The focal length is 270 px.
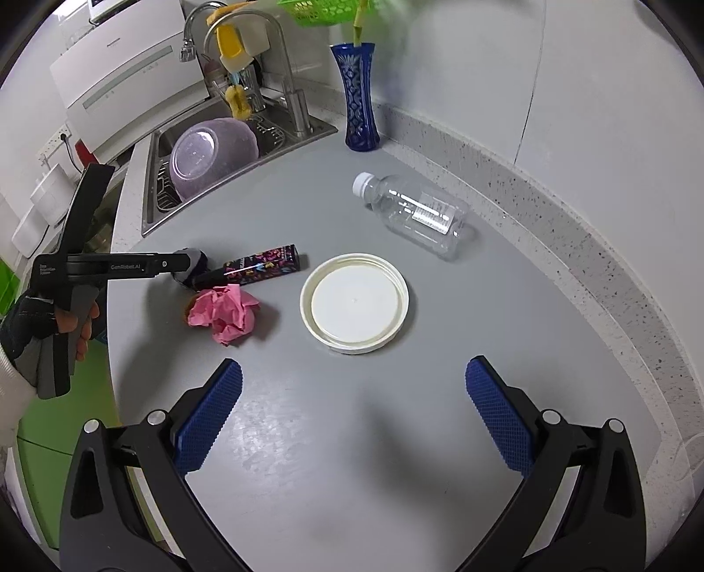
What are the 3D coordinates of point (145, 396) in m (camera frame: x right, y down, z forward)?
(-0.224, 0.121, 0.213)

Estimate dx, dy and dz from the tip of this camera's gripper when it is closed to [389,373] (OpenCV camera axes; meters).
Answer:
(0.030, 0.036, 0.085)

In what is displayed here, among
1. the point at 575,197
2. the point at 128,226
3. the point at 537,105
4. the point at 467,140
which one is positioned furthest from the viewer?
the point at 128,226

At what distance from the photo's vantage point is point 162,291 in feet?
0.94

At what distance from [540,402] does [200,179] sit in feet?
1.87

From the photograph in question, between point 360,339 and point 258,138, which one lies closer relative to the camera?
point 360,339

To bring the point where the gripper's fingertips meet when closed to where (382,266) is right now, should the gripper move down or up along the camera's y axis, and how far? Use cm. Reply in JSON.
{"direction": "up", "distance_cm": 5.4}

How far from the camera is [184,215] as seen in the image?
1.185 feet

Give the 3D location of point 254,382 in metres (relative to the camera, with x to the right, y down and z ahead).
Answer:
(-0.086, 0.086, 0.219)

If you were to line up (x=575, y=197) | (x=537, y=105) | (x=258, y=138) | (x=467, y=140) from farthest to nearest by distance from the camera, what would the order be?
(x=258, y=138) → (x=467, y=140) → (x=575, y=197) → (x=537, y=105)

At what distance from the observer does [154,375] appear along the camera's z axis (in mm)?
226

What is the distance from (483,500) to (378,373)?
14.7cm

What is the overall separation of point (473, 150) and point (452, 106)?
0.214 feet

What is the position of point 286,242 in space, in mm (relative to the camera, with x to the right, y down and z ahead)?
(-75, -50, 303)

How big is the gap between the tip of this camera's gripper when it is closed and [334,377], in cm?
9.8

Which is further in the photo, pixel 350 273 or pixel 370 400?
pixel 350 273

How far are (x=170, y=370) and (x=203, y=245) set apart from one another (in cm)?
16.8

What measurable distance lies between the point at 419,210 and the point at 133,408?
1.322 feet

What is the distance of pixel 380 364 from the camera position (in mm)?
219

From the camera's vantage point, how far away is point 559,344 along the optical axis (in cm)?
20.3

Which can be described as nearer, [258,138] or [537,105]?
[537,105]

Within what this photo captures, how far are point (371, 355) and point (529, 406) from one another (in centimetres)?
16.2

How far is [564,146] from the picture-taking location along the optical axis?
0.18 m

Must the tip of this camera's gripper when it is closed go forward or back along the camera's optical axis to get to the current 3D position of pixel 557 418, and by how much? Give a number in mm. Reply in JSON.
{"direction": "back", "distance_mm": 69}

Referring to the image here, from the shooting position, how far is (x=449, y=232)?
0.933 ft

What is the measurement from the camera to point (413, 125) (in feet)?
1.12

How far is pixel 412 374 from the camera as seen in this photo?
212 mm
